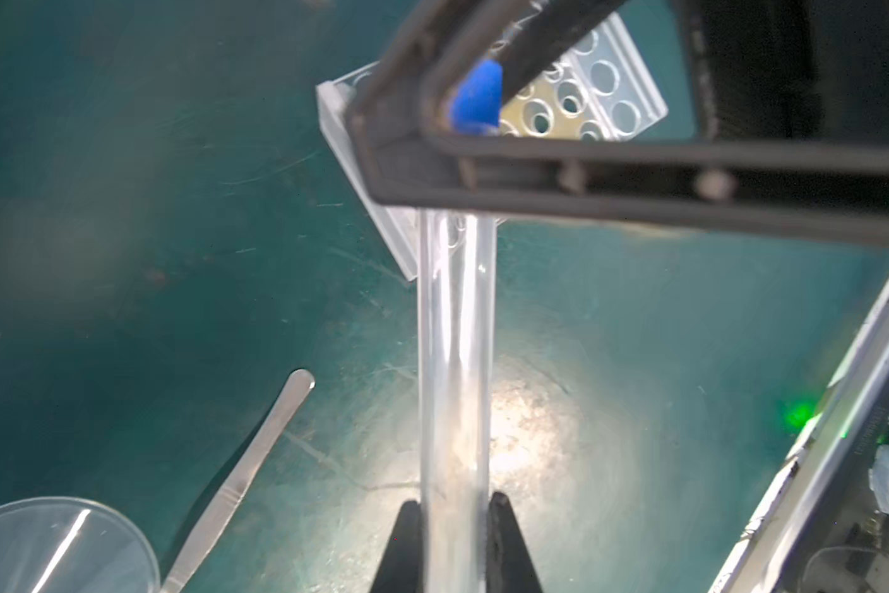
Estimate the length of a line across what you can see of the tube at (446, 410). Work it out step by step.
True size ≈ 1.5 cm
Endpoints: (420, 410), (489, 412)
Size in pixels = sqrt((489 - 420)^2 + (412 - 410)^2) = 69 px
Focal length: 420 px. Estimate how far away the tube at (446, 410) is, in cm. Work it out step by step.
Depth = focal length * true size / size in pixels = 420 * 1.5 / 69 = 9.1 cm
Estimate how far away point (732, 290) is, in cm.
23.6
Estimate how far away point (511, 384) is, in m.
0.199
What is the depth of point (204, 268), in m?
0.171
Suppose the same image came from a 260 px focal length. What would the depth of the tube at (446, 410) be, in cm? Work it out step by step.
Depth = focal length * true size / size in pixels = 260 * 1.5 / 69 = 5.7 cm
